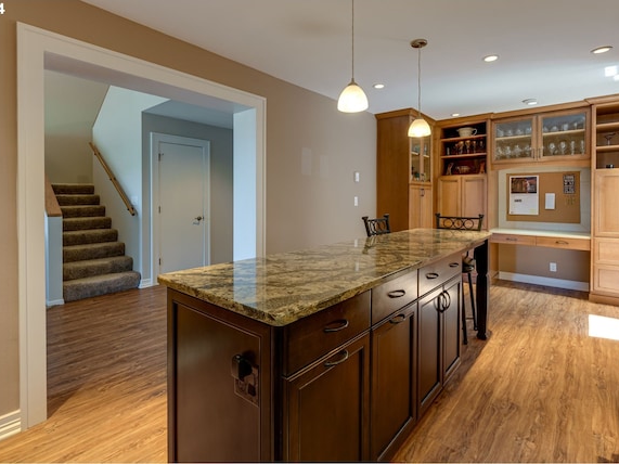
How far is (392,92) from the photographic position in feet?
13.4

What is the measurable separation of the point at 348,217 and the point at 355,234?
0.90 feet

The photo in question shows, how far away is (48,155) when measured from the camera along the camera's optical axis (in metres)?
6.16

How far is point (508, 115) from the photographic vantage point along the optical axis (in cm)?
503

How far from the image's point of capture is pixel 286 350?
3.45 ft

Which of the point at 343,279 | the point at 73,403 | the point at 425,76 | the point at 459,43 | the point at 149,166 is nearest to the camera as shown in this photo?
the point at 343,279

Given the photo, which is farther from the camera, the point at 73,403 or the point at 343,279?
the point at 73,403

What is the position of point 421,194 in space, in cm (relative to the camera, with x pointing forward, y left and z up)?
(523, -162, 55)

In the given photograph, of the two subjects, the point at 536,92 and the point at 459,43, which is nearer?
the point at 459,43

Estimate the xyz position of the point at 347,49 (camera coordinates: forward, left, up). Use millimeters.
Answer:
(2915, -307, 1489)

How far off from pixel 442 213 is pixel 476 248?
109 inches

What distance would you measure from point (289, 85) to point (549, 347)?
135 inches

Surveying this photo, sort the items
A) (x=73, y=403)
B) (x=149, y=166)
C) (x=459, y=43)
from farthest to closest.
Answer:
(x=149, y=166), (x=459, y=43), (x=73, y=403)

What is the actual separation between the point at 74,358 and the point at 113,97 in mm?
4311

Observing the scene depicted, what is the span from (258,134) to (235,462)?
276 cm

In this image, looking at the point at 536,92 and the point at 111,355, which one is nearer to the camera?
the point at 111,355

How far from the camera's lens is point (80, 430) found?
191cm

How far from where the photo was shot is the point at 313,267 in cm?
170

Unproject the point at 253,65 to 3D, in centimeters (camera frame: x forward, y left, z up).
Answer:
(323, 51, 151)

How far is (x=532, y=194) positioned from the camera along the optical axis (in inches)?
205

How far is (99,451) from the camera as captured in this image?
175cm

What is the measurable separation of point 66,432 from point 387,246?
2.12 meters

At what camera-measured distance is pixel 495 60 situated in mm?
3187
